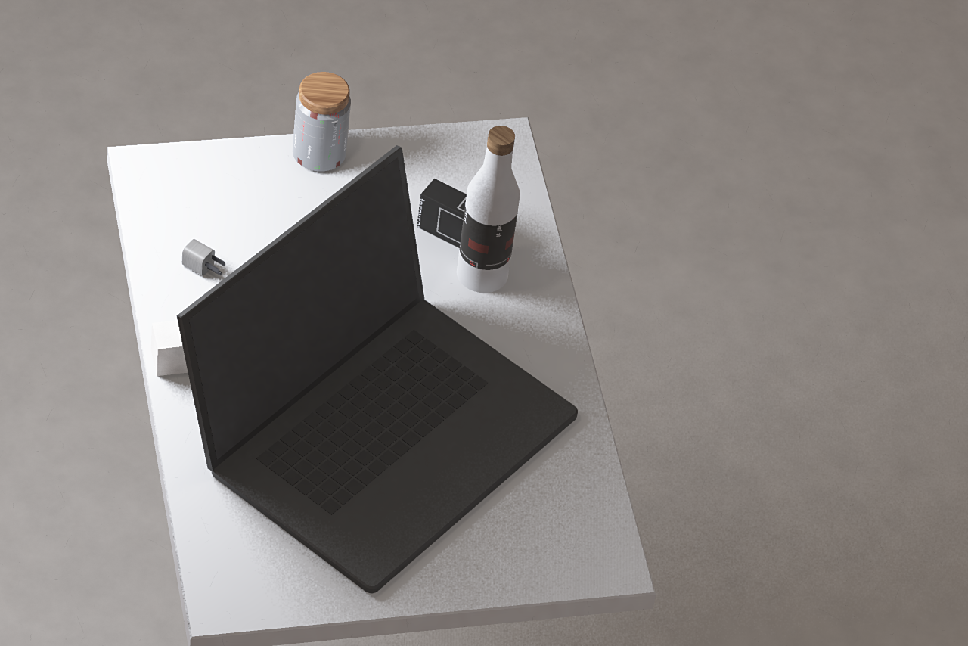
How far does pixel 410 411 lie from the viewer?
13.675ft

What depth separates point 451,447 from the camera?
414.0cm

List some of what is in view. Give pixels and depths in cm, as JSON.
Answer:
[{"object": "laptop", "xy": [356, 387], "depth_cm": 418.2}, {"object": "bottle", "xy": [490, 217], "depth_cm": 421.3}]

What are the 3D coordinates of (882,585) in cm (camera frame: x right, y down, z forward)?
(55.9, 36.8, 525.0)

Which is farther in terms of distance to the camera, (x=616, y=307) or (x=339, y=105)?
(x=616, y=307)

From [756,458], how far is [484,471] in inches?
51.88

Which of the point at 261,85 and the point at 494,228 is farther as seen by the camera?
the point at 261,85

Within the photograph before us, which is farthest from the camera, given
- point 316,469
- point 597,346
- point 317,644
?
point 597,346

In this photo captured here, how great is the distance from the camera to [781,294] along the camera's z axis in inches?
220.17

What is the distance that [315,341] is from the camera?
4.148 metres

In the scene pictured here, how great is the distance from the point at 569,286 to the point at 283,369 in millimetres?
392

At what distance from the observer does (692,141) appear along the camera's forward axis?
578.4cm

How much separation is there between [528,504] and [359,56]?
1846 mm

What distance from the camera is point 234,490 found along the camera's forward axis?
4079mm

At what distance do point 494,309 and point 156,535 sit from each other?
1.055 meters

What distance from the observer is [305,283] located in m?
4.095

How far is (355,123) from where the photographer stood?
574.1cm

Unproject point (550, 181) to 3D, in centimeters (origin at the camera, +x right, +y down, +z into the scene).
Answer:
(10.1, -21.5, 569.9)
